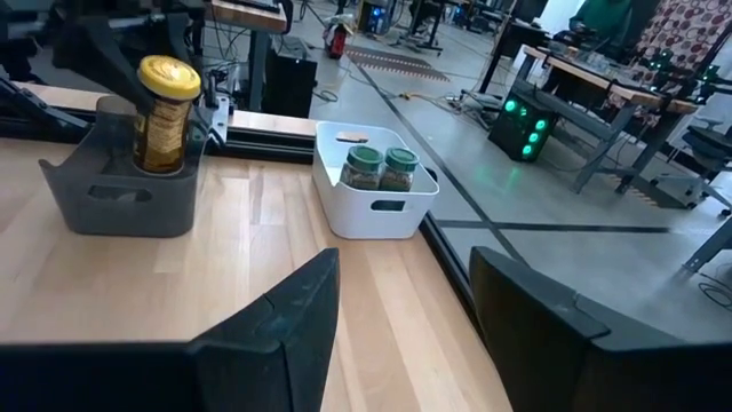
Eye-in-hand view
what is distance of the dark tray at (120, 182) to the camera
(in m) Reply in plain English.
Looking through the camera, the dark tray at (120, 182) is about 0.357 m away.
From the wrist camera view, how far is the yellow-lidded jar at (164, 109) from the fingertips (m)? Reply in plain English.
The distance separating the yellow-lidded jar at (164, 109) from the fingertips is 0.308 m.
Looking at the image, how far left or right of the fingertips is the dark tray at (120, 182) (m)? Reply in plain English.
Lining my fingers up with the dark tray at (120, 182) takes a sideways move of 0.247 m to the left.
